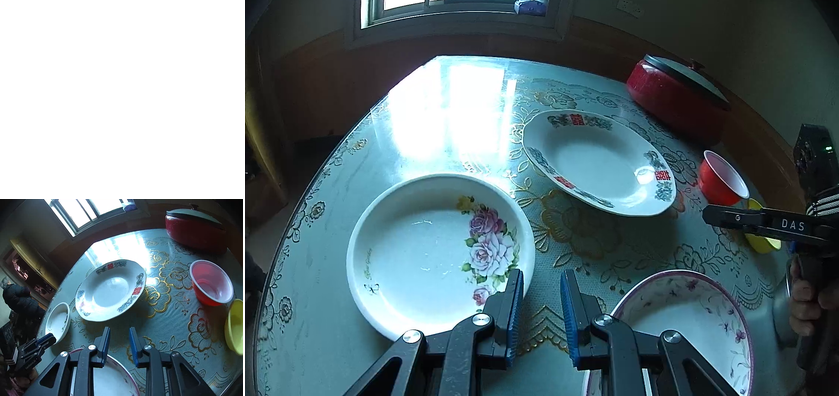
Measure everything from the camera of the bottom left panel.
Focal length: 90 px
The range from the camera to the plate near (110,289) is 26 cm.
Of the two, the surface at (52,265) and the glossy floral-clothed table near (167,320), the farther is the surface at (52,265).
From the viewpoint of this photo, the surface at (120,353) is 17 cm away.
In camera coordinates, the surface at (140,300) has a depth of 22 cm.
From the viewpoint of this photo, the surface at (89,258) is 48 cm away.
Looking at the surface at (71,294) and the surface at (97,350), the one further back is the surface at (71,294).
